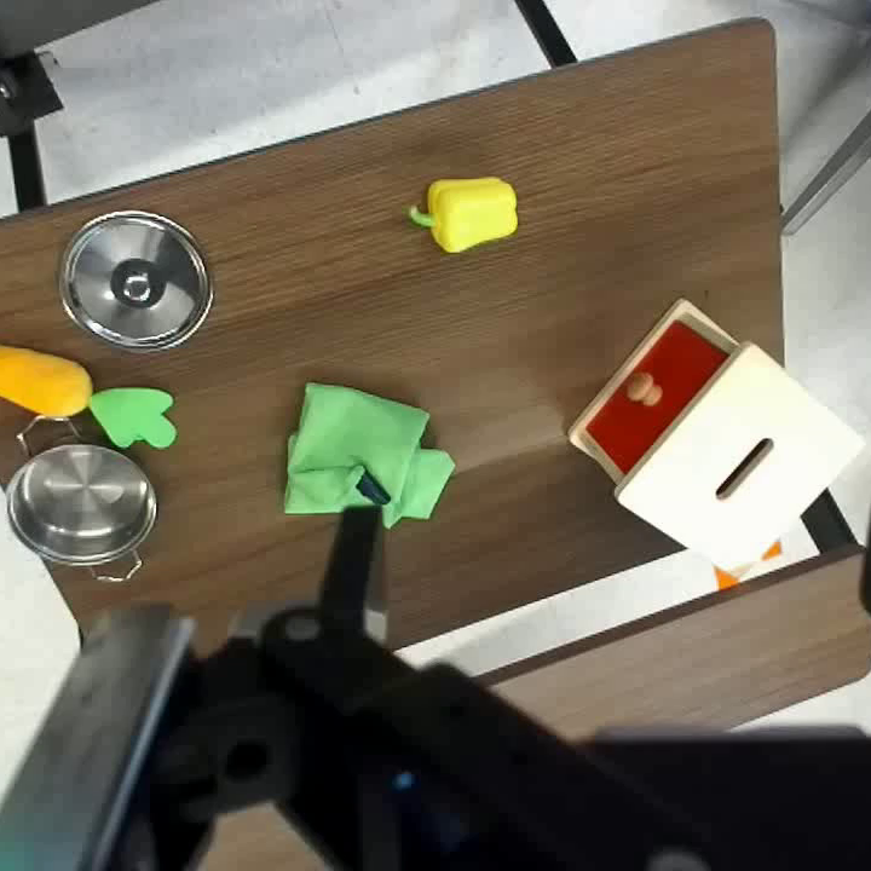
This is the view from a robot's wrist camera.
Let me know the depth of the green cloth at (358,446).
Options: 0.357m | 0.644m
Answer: 0.644m
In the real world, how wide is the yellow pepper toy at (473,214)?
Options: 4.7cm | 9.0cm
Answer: 4.7cm
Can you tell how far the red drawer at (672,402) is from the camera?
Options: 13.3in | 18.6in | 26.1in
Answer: 26.1in
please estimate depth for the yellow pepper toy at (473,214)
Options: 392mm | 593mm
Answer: 593mm
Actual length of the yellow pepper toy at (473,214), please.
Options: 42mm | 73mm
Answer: 73mm
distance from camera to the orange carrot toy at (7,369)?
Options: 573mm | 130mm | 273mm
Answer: 573mm
